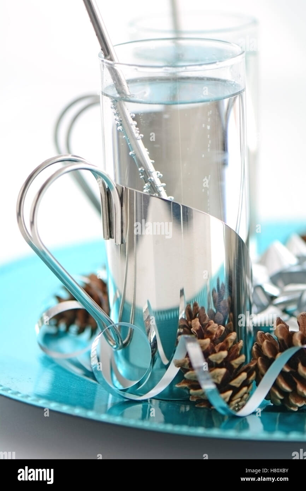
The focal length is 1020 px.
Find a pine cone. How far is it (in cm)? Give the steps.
Pixel: (216, 360)
Edge pixels: (189, 304), (238, 409)
Span in pixels = √((238 − 189)² + (409 − 304)²) = 116 px
True span ≈ 4.8 cm
Depth = focal length × true span ÷ span in pixels = 1020 × 4.8 ÷ 116 = 42.2 cm
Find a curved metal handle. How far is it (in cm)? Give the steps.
Pixel: (43, 249)
Edge pixels: (53, 157), (114, 347)
Span in pixels = √((114 − 53)² + (347 − 157)²) = 200 px
True span ≈ 8.1 cm
Depth = focal length × true span ÷ span in pixels = 1020 × 8.1 ÷ 200 = 41.3 cm
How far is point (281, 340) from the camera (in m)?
0.42
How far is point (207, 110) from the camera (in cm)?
41.9
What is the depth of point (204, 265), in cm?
42.7
